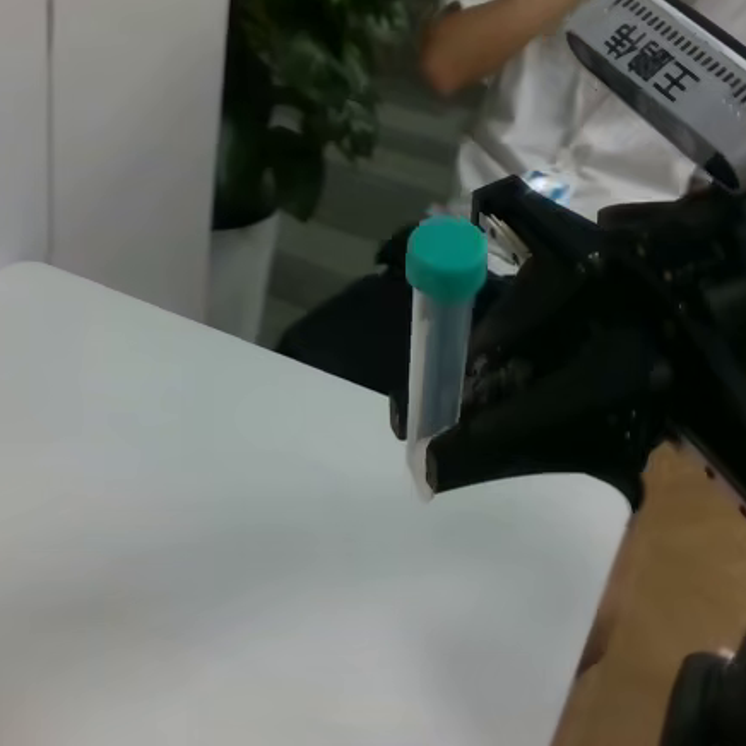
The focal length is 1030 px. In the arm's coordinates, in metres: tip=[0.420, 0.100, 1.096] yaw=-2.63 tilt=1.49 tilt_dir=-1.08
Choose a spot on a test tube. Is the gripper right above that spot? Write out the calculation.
Test tube: pixel (447, 248)
Going straight down, the gripper lands: below the picture
Gap right in the picture ≈ 0.034 m
Gap up in the picture ≈ 0.164 m
Picture right, in the arm's axes = (cos(yaw), sin(yaw)) = (cos(-2.63), sin(-2.63)) = (-0.872, -0.490)
Picture up, in the arm's axes = (-sin(yaw), cos(yaw)) = (0.490, -0.872)
Move = gap right × picture right + gap up × picture up = 0.034 × (-0.872, -0.490) + 0.164 × (0.490, -0.872) = (0.051, -0.160) m
New position = tip + move = (0.420, 0.100) + (0.051, -0.160) = (0.471, -0.060) m
Distance to move = √(0.051² + (-0.160)²) = 0.168 m
Lined up (within 0.02 m)? 0.168 ≥ 0.02, so no
